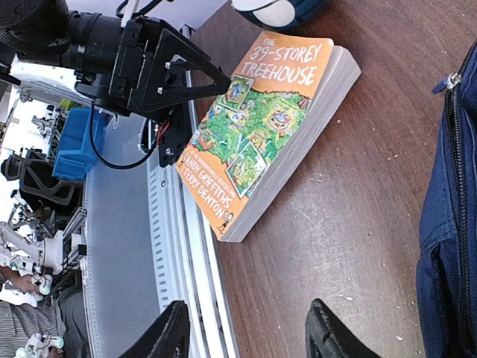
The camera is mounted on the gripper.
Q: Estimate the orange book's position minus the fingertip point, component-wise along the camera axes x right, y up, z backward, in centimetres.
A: 0.6, 10.5, -14.2
